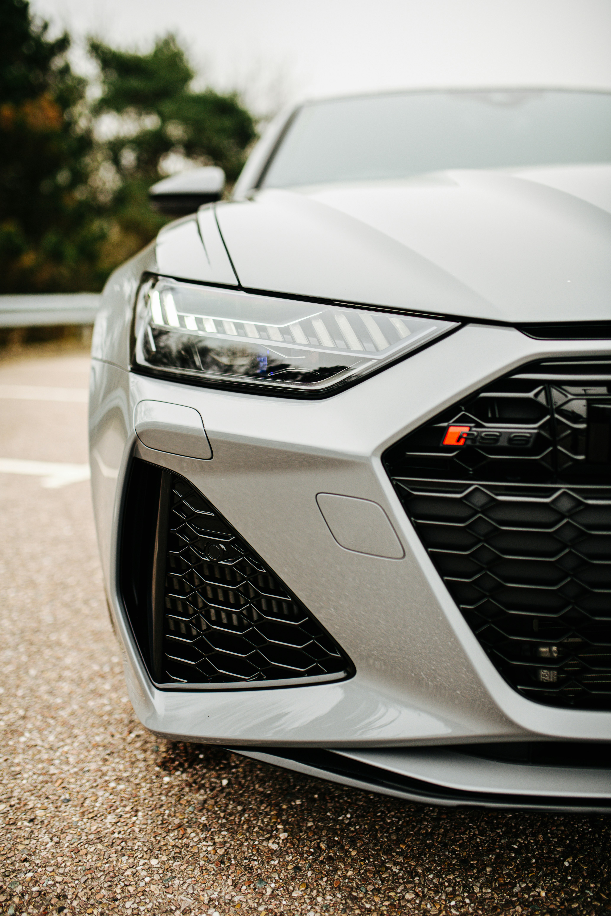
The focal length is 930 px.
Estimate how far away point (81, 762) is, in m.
1.910
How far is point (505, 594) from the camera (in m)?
1.491
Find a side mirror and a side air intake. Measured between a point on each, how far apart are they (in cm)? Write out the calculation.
Side mirror: at (187, 191), depth ≈ 250.4 cm
Side air intake: at (211, 597), depth ≈ 160.9 cm
Difference across the image ≈ 97.2 cm
Depth difference = 250.4 − 160.9 = 89.5 cm
Total distance = √(difference across the image² + depth difference²) = √(97.2² + 89.5²) = 132.1 cm
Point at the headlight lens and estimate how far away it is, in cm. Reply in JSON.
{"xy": [268, 337], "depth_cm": 159.9}
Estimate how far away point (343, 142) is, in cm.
276.6
